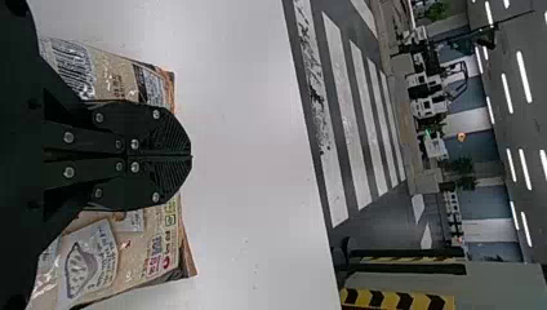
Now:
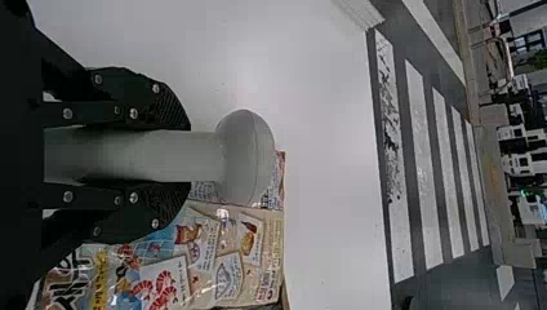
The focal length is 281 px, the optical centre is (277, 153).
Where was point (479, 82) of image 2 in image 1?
[388, 33]
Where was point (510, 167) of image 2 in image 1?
[417, 110]
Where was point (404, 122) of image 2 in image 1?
[327, 74]
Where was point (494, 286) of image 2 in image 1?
[410, 213]
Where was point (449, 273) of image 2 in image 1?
[377, 209]
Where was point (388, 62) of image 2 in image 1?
[307, 15]
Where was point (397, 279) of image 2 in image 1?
[334, 224]
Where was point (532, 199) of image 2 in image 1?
[434, 136]
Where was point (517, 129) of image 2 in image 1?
[421, 76]
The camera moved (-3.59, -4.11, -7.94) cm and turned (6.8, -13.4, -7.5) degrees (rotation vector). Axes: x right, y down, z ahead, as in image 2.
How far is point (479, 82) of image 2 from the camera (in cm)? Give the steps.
In image 1: (388, 33)
Lens distortion: small
With the camera's turn undone = (388, 33) rotated by (-6.8, 13.4, 7.5) degrees = (481, 78)
Parallax in y = 78 − 82 = -4 px, too small to triangulate
Depth ≈ 594.0 cm
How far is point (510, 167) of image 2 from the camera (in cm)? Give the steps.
In image 1: (417, 110)
Lens distortion: small
With the camera's turn undone = (417, 110) rotated by (-6.8, 13.4, 7.5) degrees = (513, 166)
Parallax in x = 513 − 510 = 3 px, too small to triangulate
Depth ≈ 724.4 cm
